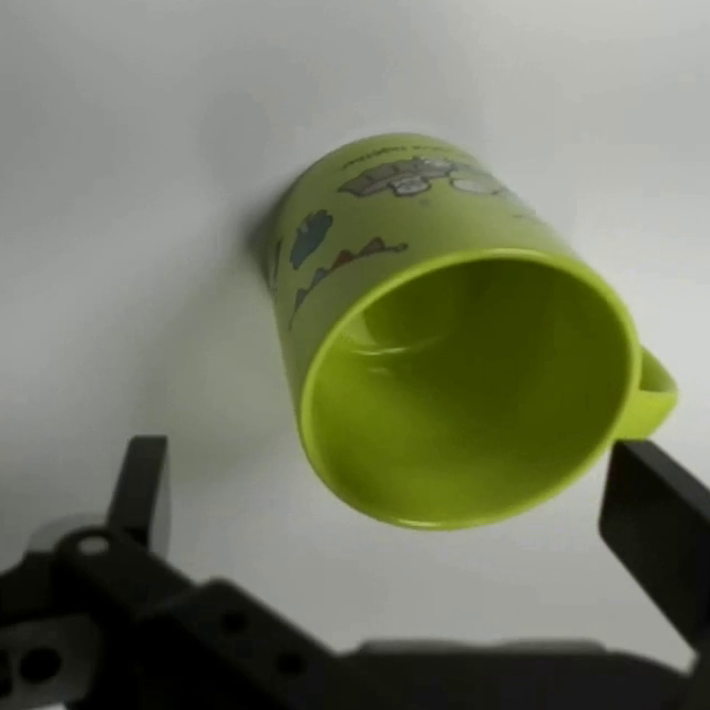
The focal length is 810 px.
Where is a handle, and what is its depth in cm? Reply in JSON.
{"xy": [646, 419], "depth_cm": 23.6}
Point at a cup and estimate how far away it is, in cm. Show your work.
Location: (473, 372)
Edges: (323, 159), (542, 501)
Size in the image = √((542 − 323)² + (501 − 159)²) = 406 px
Real size ≈ 12.1 cm
Depth = focal length × real size ÷ size in the image = 810 × 12.1 ÷ 406 = 24.1 cm
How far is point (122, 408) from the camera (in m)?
0.309
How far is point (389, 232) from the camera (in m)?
0.207
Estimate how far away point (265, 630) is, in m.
0.091
